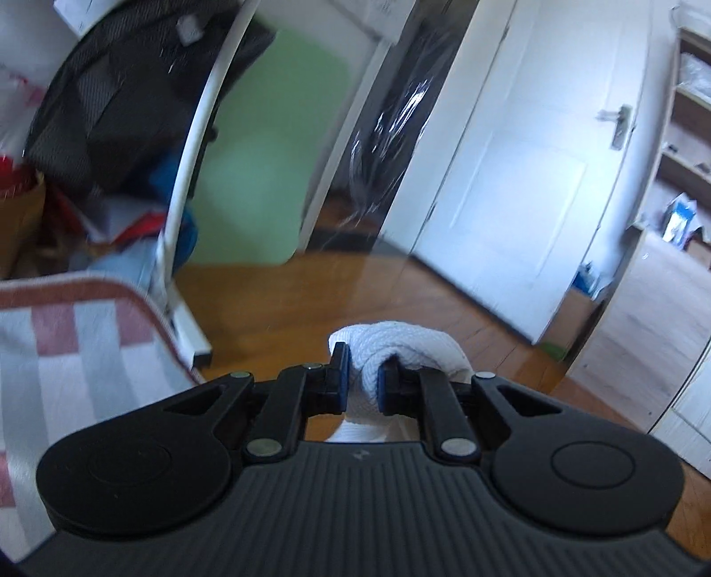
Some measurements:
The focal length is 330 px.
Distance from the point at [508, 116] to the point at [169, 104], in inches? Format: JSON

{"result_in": 50.2}

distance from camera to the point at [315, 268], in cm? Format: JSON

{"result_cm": 100.6}

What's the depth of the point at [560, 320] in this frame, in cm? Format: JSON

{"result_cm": 106.6}

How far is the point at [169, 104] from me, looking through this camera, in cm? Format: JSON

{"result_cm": 49.5}

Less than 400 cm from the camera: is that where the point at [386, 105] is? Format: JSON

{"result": true}

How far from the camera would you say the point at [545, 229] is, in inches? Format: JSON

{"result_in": 43.6}

